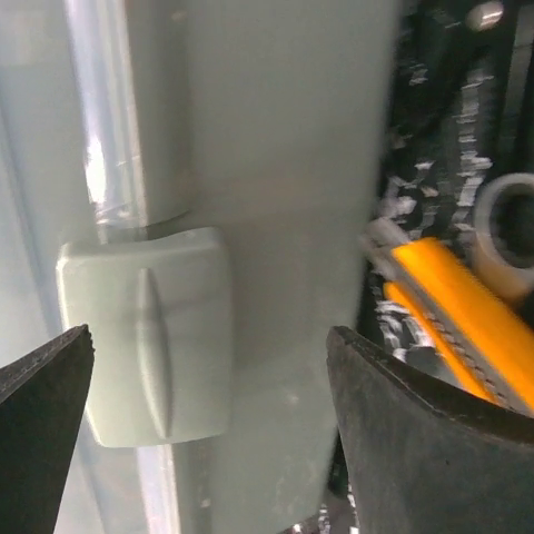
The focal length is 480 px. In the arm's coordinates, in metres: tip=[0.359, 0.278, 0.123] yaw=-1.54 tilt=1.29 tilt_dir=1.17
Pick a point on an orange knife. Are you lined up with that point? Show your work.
Orange knife: at (500, 345)
Spot straight below the gripper: (411, 288)
Offset right in the picture: about 0.035 m
Offset up in the picture: about -0.002 m
Picture right, in the arm's axes = (cos(yaw), sin(yaw)) = (cos(-1.54), sin(-1.54)) = (0.031, -1.000)
Picture up, in the arm's axes = (-sin(yaw), cos(yaw)) = (1.000, 0.031)
Move = offset right * picture right + offset up * picture up = 0.035 * (0.031, -1.000) + (-0.002) * (1.000, 0.031) = (-0.001, -0.035) m
New position = tip + move = (0.359, 0.278) + (-0.001, -0.035) = (0.358, 0.243) m
Length of the move = sqrt((-0.001)^2 + (-0.035)^2) = 0.035 m
Lined up (within 0.02 m)? 0.035 >= 0.02, so no
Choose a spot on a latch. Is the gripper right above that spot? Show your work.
Latch: at (148, 334)
Spot straight below the gripper: (411, 288)
Offset right in the picture: about -0.018 m
Offset up in the picture: about -0.010 m
Picture right, in the arm's axes = (cos(yaw), sin(yaw)) = (cos(-1.54), sin(-1.54)) = (0.031, -1.000)
Picture up, in the arm's axes = (-sin(yaw), cos(yaw)) = (1.000, 0.031)
Move = offset right * picture right + offset up * picture up = -0.018 * (0.031, -1.000) + (-0.010) * (1.000, 0.031) = (-0.011, 0.018) m
New position = tip + move = (0.359, 0.278) + (-0.011, 0.018) = (0.348, 0.296) m
Length of the move = sqrt((-0.011)^2 + 0.018^2) = 0.021 m
Lined up (within 0.02 m)? 0.021 >= 0.02, so no
